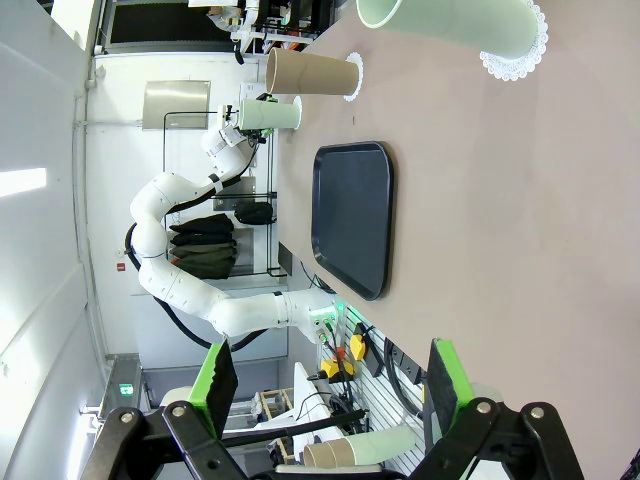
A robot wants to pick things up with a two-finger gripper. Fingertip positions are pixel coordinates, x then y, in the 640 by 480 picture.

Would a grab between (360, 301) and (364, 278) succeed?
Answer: Yes

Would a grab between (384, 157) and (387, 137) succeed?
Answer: Yes

